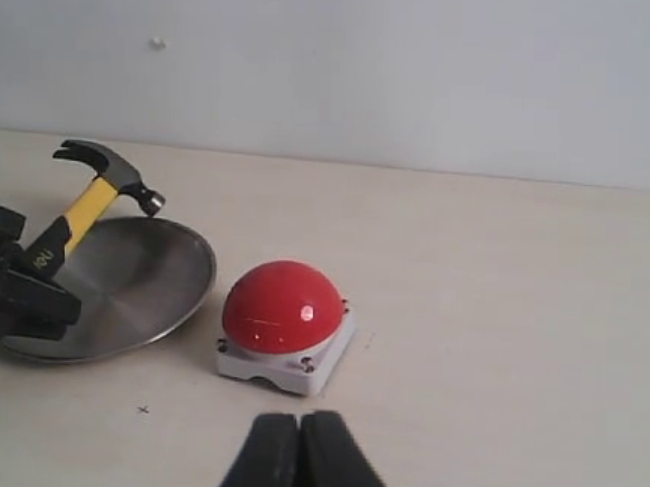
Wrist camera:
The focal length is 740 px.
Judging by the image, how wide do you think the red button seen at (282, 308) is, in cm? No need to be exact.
About 9 centimeters
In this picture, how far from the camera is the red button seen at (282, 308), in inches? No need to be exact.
About 21 inches
